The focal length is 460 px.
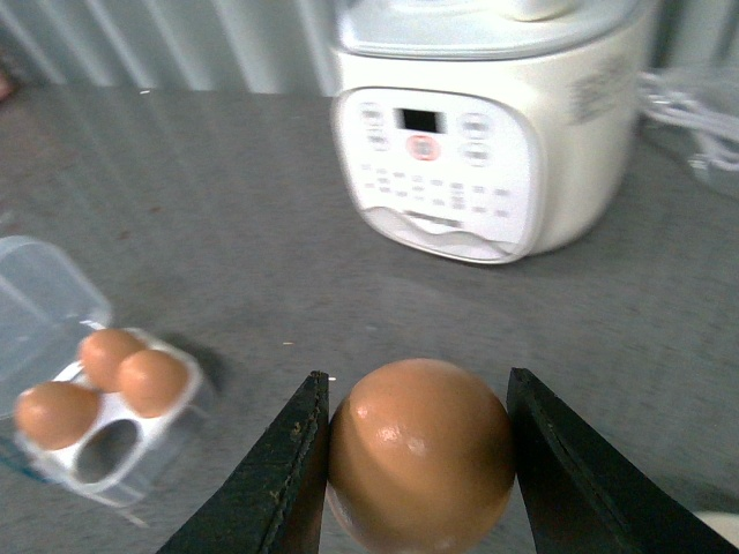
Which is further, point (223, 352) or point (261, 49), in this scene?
point (261, 49)

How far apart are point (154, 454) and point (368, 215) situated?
0.749ft

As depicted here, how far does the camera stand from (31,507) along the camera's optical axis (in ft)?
1.008

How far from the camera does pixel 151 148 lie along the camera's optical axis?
67.3 centimetres

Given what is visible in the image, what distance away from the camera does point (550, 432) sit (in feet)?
0.254

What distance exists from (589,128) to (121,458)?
1.178 feet

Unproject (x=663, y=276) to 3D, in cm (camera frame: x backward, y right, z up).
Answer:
(-32.2, 20.6, 0.5)

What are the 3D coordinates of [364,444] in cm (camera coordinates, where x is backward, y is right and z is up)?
(-8.9, -0.1, -3.1)

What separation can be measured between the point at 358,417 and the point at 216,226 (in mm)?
440

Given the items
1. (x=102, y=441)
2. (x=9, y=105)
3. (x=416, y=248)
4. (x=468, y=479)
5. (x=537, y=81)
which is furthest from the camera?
(x=9, y=105)

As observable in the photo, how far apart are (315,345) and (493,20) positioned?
0.790ft

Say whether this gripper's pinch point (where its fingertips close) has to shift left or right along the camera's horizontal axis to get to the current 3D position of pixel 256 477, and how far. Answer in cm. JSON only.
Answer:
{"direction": "left", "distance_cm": 2.5}

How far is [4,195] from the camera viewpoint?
0.676 meters

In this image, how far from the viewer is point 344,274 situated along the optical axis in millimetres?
395

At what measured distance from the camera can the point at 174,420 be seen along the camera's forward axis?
0.980 feet

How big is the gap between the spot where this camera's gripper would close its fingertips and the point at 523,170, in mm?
202

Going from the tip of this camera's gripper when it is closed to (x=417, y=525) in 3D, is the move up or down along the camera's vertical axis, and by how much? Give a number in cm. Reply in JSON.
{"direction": "down", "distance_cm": 2.3}

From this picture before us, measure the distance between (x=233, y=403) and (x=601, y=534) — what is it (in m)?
0.299

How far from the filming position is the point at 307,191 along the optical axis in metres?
0.498

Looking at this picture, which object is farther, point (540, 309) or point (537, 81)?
point (540, 309)

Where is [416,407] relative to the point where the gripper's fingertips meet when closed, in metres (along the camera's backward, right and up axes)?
(0.011, 0.001, -0.002)

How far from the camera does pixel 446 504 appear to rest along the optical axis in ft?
0.279

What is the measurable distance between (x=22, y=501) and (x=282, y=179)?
37.1 cm

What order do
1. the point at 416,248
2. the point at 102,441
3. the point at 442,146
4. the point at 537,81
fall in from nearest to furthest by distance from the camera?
the point at 537,81
the point at 442,146
the point at 102,441
the point at 416,248

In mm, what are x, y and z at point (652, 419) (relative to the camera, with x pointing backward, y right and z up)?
(-257, 159, -77)

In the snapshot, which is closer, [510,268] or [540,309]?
[540,309]

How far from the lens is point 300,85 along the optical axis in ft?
2.245
